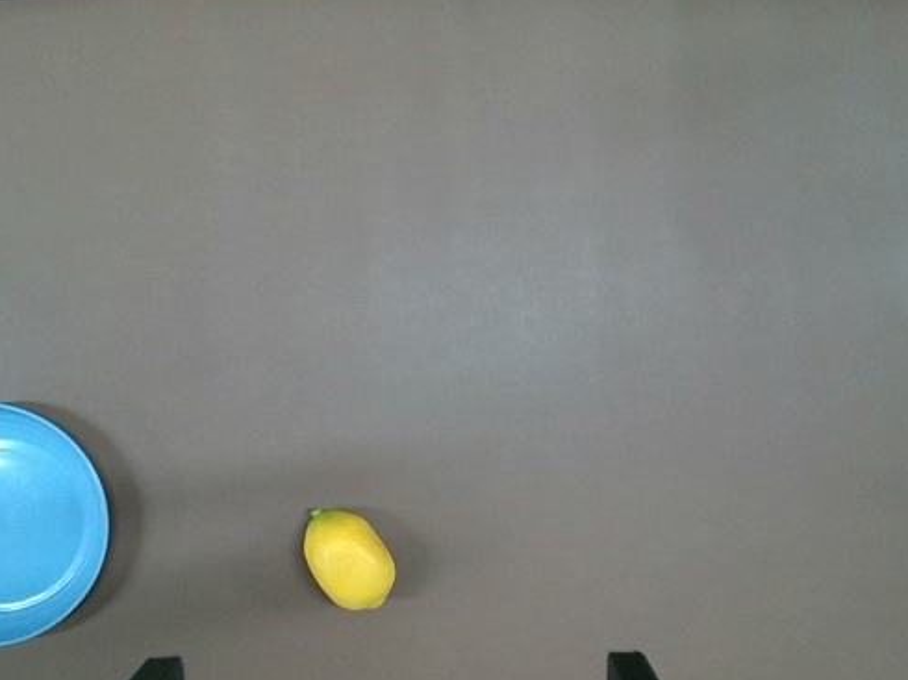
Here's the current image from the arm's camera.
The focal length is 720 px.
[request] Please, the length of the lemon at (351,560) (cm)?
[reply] 9.6 cm.
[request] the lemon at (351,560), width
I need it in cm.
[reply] 6.1 cm.
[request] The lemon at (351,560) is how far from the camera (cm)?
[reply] 55.6 cm.
